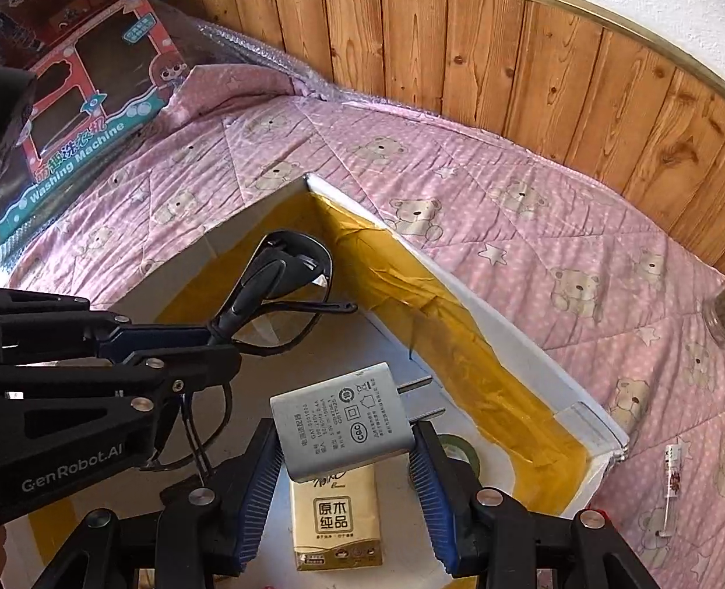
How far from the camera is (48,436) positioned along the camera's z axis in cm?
5.5

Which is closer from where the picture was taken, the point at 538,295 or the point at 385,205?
the point at 538,295

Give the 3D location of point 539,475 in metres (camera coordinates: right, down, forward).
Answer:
(0.107, 0.103, 0.175)

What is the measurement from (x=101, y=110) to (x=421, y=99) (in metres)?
0.51

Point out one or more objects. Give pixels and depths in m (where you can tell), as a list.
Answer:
- open box (520, 337): 0.143 m
- charger (342, 422): 0.109 m
- small clear tube (672, 483)

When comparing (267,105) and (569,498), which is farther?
(267,105)

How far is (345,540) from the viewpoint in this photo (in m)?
0.17

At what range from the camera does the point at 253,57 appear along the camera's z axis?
1.594 ft

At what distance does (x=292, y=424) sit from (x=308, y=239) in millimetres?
103

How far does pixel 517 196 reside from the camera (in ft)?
1.21

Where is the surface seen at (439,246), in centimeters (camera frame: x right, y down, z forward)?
(7.1, -4.5, 32.8)

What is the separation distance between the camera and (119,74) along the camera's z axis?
1.365 feet

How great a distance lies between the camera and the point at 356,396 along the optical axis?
0.11m

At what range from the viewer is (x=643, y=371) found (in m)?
0.24

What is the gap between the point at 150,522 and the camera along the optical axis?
0.203ft

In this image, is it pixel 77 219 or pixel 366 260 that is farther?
pixel 77 219

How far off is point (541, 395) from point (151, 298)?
213 mm

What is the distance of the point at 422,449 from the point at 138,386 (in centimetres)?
9.2
